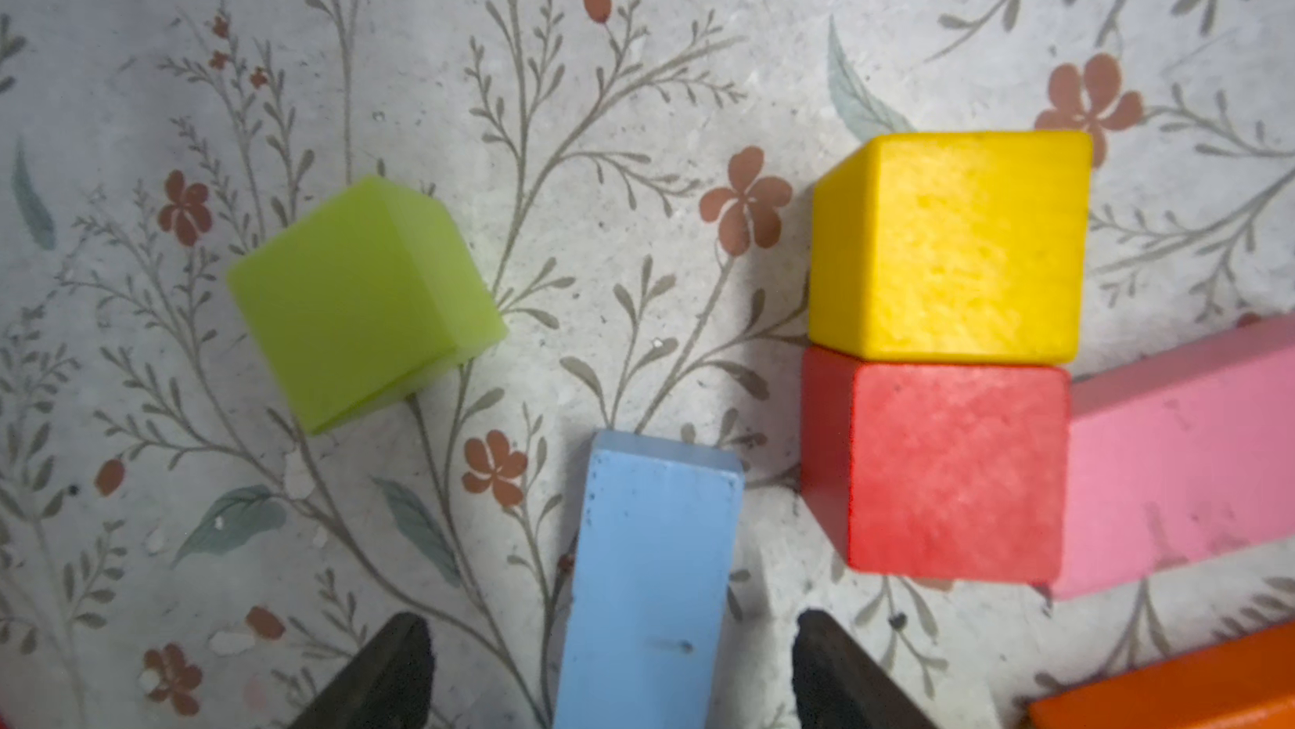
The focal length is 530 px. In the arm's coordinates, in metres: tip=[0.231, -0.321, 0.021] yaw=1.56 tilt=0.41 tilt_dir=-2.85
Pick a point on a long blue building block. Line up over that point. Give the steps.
Long blue building block: pixel (650, 608)
Going straight down, the gripper lands at: (628, 621)
Offset right in the picture ~ 0.004 m
Offset up in the picture ~ 0.003 m
Picture right, in the arm's axes = (cos(yaw), sin(yaw)) = (cos(1.56), sin(1.56)) = (0.011, 1.000)
Picture up, in the arm's axes = (-sin(yaw), cos(yaw)) = (-1.000, 0.011)
Move = offset right * picture right + offset up * picture up = 0.004 * (0.011, 1.000) + 0.003 * (-1.000, 0.011) = (-0.003, 0.004) m
Target = tip + move = (0.231, -0.321) + (-0.003, 0.004) = (0.228, -0.317) m
Distance to move = sqrt((-0.003)**2 + 0.004**2) = 0.005 m
Lined up before the move (within 0.02 m)? 0.005 < 0.02, so yes
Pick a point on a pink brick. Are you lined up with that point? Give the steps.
Pink brick: pixel (1233, 444)
Going straight down, the gripper lands at: (628, 621)
Offset right in the picture ~ 0.103 m
Offset up in the picture ~ 0.033 m
Picture right, in the arm's axes = (cos(yaw), sin(yaw)) = (cos(1.56), sin(1.56)) = (0.011, 1.000)
Picture up, in the arm's axes = (-sin(yaw), cos(yaw)) = (-1.000, 0.011)
Move = offset right * picture right + offset up * picture up = 0.103 * (0.011, 1.000) + 0.033 * (-1.000, 0.011) = (-0.032, 0.103) m
Target = tip + move = (0.231, -0.321) + (-0.032, 0.103) = (0.199, -0.218) m
Distance to move = sqrt((-0.032)**2 + 0.103**2) = 0.108 m
Lined up (within 0.02 m)? 0.108 >= 0.02, so no
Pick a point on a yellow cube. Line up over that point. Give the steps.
Yellow cube: pixel (951, 248)
Going straight down, the gripper lands at: (628, 621)
Offset right in the picture ~ 0.050 m
Offset up in the picture ~ 0.064 m
Picture right, in the arm's axes = (cos(yaw), sin(yaw)) = (cos(1.56), sin(1.56)) = (0.011, 1.000)
Picture up, in the arm's axes = (-sin(yaw), cos(yaw)) = (-1.000, 0.011)
Move = offset right * picture right + offset up * picture up = 0.050 * (0.011, 1.000) + 0.064 * (-1.000, 0.011) = (-0.063, 0.051) m
Target = tip + move = (0.231, -0.321) + (-0.063, 0.051) = (0.168, -0.270) m
Distance to move = sqrt((-0.063)**2 + 0.051**2) = 0.081 m
Lined up before the move (within 0.02 m)? 0.081 >= 0.02, so no
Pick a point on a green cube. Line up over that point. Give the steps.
Green cube: pixel (365, 299)
Going straight down, the gripper lands at: (628, 621)
Offset right in the picture ~ -0.041 m
Offset up in the picture ~ 0.058 m
Picture right, in the arm's axes = (cos(yaw), sin(yaw)) = (cos(1.56), sin(1.56)) = (0.011, 1.000)
Picture up, in the arm's axes = (-sin(yaw), cos(yaw)) = (-1.000, 0.011)
Move = offset right * picture right + offset up * picture up = -0.041 * (0.011, 1.000) + 0.058 * (-1.000, 0.011) = (-0.058, -0.040) m
Target = tip + move = (0.231, -0.321) + (-0.058, -0.040) = (0.173, -0.361) m
Distance to move = sqrt((-0.058)**2 + (-0.040)**2) = 0.070 m
Lined up before the move (within 0.02 m)? 0.070 >= 0.02, so no
